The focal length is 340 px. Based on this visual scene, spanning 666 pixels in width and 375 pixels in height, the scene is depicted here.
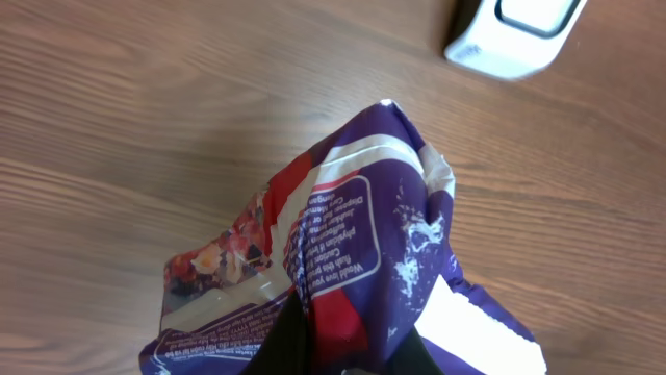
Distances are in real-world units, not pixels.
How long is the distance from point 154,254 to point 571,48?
0.498 metres

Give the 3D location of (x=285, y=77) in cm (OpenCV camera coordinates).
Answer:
(-4.8, -10.7, 32.5)

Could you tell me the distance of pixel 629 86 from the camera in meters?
0.399

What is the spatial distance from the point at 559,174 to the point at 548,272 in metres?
0.123

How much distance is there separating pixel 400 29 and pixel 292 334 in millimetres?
339

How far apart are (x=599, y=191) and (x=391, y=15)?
0.333 m

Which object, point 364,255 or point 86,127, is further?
point 86,127

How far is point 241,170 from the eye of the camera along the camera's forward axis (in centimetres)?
33.0

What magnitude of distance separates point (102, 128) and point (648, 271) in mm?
668

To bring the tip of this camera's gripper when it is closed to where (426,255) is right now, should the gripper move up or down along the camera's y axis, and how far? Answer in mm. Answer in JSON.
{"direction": "up", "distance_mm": 19}

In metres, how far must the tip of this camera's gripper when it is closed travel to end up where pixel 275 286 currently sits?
0.020

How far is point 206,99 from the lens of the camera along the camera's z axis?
315 millimetres

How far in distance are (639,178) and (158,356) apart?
21.53 inches

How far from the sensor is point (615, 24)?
38.3 cm

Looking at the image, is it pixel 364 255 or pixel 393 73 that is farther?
pixel 393 73

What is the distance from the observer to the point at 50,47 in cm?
28.5

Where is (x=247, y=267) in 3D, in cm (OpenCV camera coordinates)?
(-3.0, 2.7, 11.6)

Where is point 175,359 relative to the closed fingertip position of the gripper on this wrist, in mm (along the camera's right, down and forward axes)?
(-50, 21, 12)

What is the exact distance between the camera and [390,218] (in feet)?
0.246

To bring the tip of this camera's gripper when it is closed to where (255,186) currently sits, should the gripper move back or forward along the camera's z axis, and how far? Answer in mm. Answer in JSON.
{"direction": "forward", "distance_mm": 240}

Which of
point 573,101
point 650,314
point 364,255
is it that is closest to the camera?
point 364,255

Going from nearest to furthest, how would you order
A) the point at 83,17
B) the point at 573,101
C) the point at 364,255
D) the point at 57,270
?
the point at 364,255, the point at 83,17, the point at 57,270, the point at 573,101

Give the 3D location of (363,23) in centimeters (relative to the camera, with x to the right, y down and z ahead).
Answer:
(2.8, -16.3, 33.1)

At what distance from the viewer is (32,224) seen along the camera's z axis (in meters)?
0.303

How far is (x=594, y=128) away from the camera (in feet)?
1.310

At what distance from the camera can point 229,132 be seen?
323mm

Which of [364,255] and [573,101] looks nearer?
[364,255]
